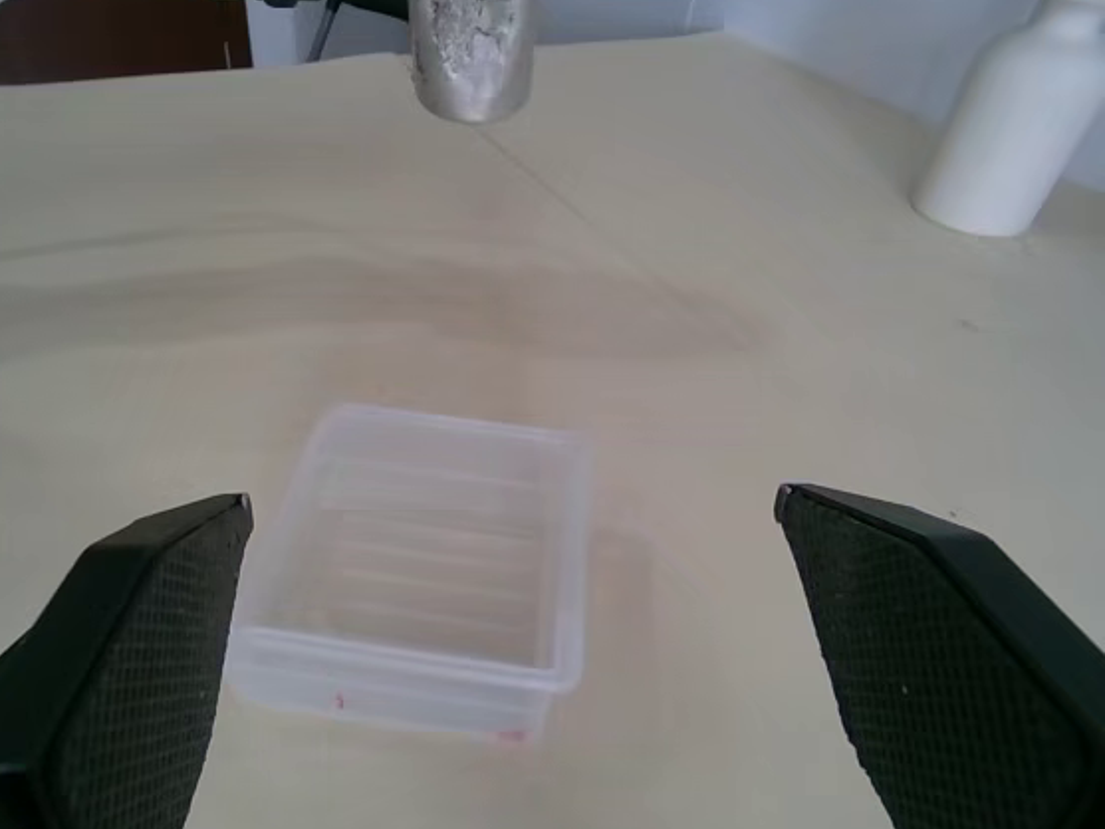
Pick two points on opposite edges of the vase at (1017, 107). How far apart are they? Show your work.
Physical size ≈ 7.5 cm
Edges: (969, 83), (1079, 138)
Size in the image = √((1079 - 969)² + (138 - 83)²) = 123 px
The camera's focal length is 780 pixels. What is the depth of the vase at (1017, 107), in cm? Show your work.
Depth = focal length · physical size / size in the image = 780 · 7.5 / 123 = 47.6 cm
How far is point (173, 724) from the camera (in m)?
0.075
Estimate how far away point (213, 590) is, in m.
0.088
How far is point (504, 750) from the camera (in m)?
0.228
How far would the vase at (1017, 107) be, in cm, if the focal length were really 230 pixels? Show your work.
Depth = focal length · physical size / size in the image = 230 · 7.5 / 123 = 14.0 cm
